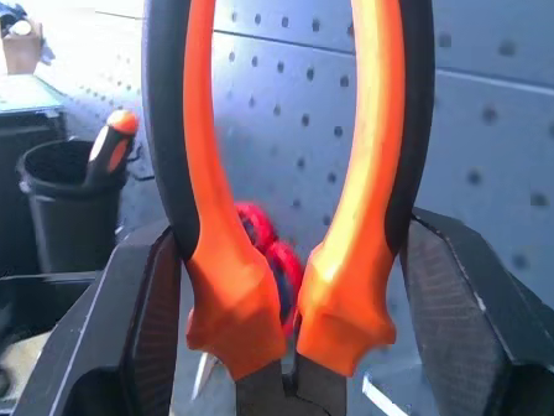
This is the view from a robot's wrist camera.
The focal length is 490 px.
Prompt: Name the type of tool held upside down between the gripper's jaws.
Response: pliers

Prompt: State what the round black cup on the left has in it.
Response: A tool with an orange-and-black handle is in the black cup.

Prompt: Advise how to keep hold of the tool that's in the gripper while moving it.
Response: Keep a firm, steady grip on both sides so it doesn't slip or swing open.

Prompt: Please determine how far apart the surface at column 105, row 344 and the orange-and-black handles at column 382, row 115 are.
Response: 2.3 in

